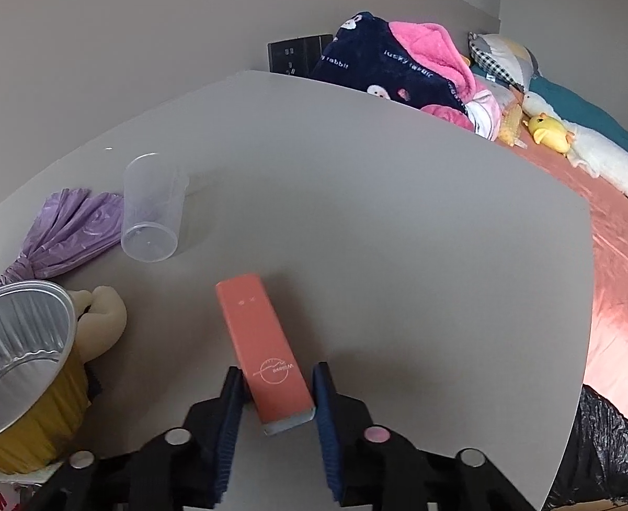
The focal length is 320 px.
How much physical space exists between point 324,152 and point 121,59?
0.279m

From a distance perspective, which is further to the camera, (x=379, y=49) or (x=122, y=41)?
(x=379, y=49)

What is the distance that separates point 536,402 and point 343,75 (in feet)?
1.711

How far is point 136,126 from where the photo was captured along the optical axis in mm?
308

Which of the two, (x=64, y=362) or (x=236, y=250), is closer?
(x=64, y=362)

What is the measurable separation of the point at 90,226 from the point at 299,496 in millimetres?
206

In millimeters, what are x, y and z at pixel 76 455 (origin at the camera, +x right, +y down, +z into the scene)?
(-61, 50, 53)

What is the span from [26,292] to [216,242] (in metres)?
0.107

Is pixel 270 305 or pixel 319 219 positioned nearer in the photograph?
pixel 270 305

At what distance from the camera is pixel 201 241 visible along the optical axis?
0.178 meters

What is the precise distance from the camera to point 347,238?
0.181 m

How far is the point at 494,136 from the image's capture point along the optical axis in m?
0.764

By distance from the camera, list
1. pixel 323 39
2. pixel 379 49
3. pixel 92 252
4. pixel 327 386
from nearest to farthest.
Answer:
pixel 327 386 < pixel 92 252 < pixel 379 49 < pixel 323 39

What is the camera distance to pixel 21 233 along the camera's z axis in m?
0.189

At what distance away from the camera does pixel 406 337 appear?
5.52 inches

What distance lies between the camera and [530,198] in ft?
0.749

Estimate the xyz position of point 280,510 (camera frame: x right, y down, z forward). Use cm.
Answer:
(-1.0, 9.1, 8.8)

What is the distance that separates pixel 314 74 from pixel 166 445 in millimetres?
592

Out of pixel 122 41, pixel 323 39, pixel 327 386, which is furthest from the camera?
pixel 323 39

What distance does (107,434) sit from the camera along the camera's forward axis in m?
0.099

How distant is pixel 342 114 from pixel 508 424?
296mm

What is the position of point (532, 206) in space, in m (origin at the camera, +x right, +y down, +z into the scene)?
(0.183, -0.047, 0.221)

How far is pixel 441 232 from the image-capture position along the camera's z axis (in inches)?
7.46
